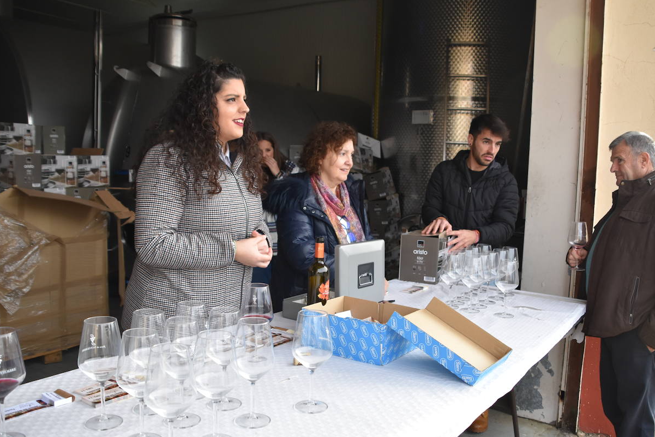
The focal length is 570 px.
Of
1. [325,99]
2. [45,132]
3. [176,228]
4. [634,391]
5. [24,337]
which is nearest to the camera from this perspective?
[176,228]

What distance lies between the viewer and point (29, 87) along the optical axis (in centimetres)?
549

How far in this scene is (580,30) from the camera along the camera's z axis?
3056mm

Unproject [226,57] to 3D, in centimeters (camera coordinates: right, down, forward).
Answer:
(-193, -306, 1081)

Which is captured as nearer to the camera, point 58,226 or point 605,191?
point 605,191

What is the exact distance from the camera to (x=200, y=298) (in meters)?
2.09

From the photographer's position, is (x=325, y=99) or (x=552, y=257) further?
(x=325, y=99)

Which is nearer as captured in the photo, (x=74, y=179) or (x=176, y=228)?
(x=176, y=228)

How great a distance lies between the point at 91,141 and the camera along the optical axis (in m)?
5.81

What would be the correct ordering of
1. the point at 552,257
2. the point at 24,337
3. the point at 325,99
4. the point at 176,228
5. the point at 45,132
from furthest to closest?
the point at 325,99, the point at 45,132, the point at 24,337, the point at 552,257, the point at 176,228

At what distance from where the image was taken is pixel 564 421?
328 cm

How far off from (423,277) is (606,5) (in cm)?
182

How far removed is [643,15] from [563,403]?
7.39ft

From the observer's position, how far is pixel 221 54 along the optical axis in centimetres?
1095

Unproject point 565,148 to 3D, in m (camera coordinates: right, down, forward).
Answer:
(1.33, -0.39, 3.13)

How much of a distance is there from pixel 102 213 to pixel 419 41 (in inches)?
121

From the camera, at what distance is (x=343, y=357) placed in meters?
1.68

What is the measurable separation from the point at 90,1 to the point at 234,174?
9.79 meters

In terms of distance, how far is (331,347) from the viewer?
1292mm

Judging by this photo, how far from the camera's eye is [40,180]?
4840 mm

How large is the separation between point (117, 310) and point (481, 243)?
3.61m

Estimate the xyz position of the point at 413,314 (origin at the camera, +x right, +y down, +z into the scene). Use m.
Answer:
(0.27, 0.30, 1.74)

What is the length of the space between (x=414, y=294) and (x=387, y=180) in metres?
2.96
